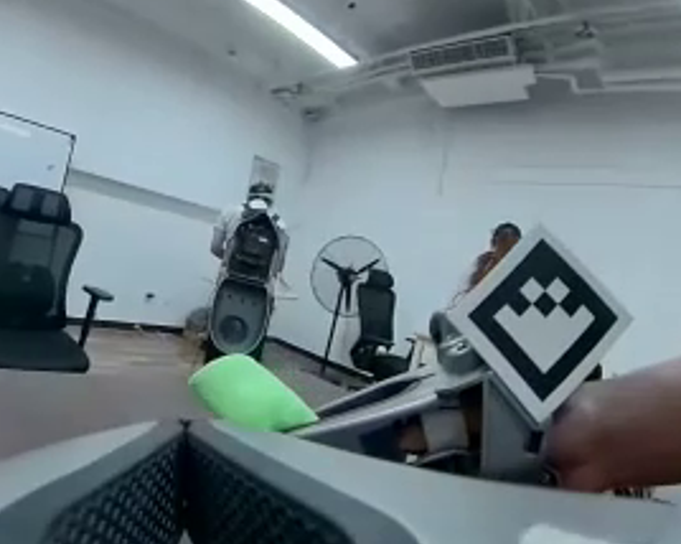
Estimate how far from the lens the surface at (36,420) is.
A) 0.35 m B) 0.17 m C) 0.08 m
Answer: A)
Estimate how far from the lens the cloth seen at (247,390) is.
A) 0.14 m B) 0.23 m C) 0.08 m D) 0.05 m
Answer: B)
Estimate how far from the lens the surface at (229,362) is.
A) 0.24 m B) 0.16 m
Answer: A)
